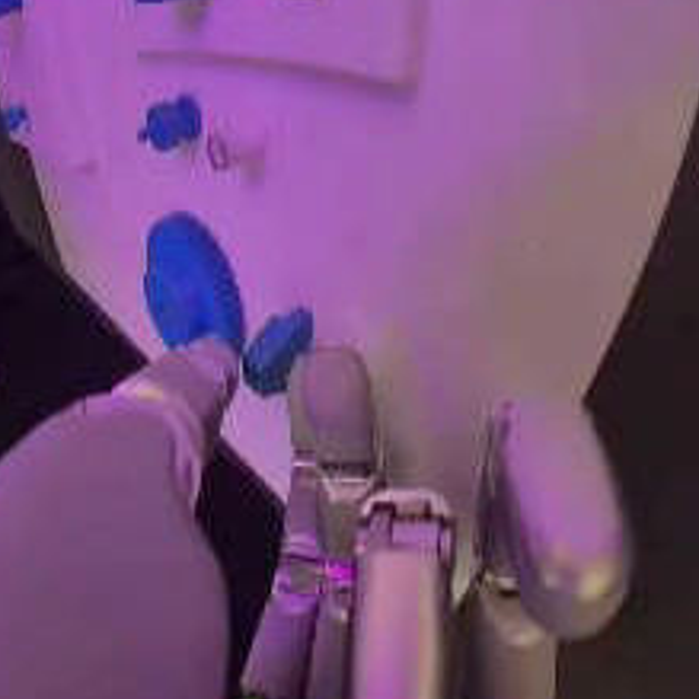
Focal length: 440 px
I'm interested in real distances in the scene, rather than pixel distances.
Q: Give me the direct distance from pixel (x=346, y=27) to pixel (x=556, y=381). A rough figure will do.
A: Around 8 centimeters.
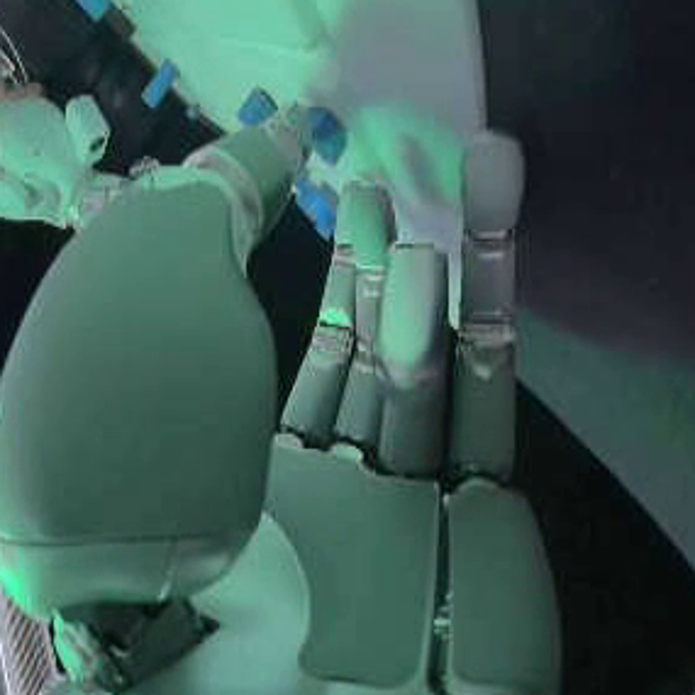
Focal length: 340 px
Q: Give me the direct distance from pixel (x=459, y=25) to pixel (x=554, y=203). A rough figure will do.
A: Around 6 centimeters.
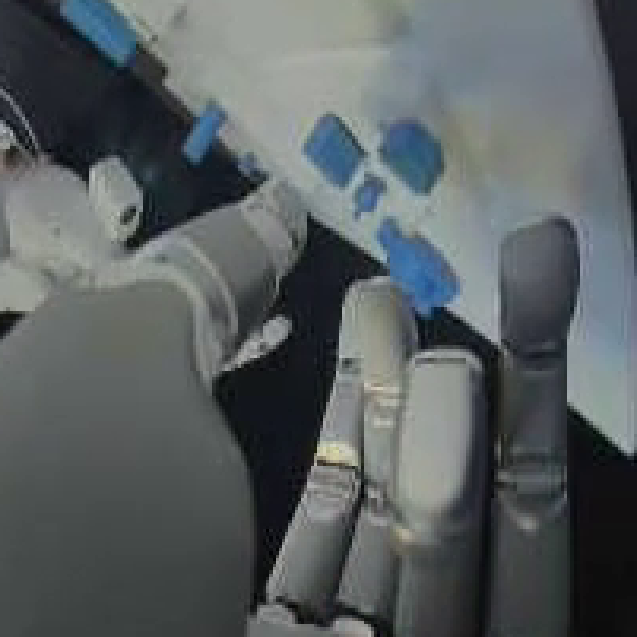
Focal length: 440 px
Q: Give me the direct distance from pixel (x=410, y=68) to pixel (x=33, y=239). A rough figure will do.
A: Around 34 centimeters.
